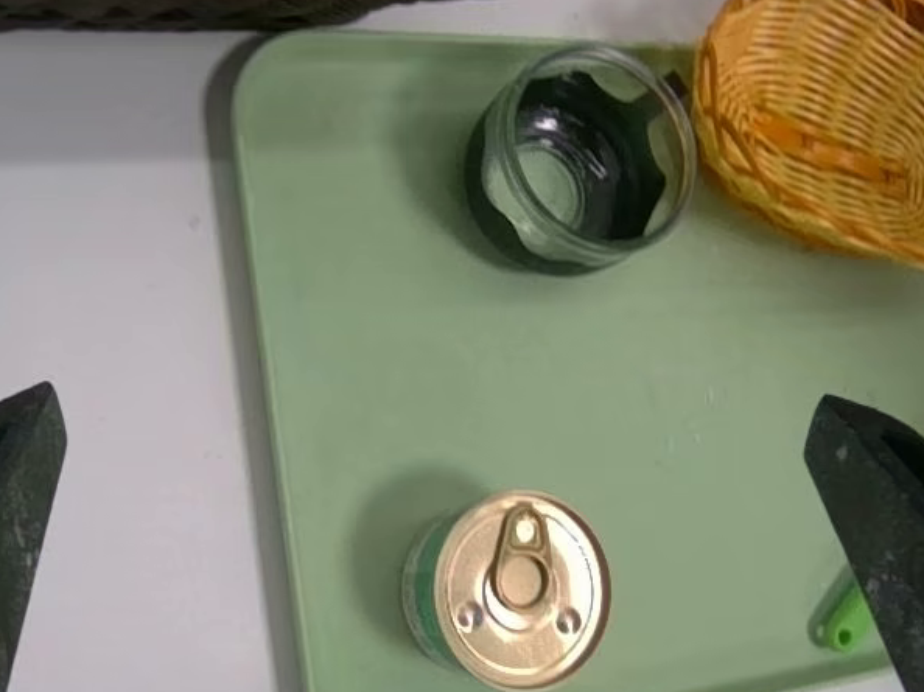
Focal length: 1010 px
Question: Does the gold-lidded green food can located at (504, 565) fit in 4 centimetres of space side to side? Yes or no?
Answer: no

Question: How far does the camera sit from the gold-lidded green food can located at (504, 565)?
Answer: about 33.1 centimetres

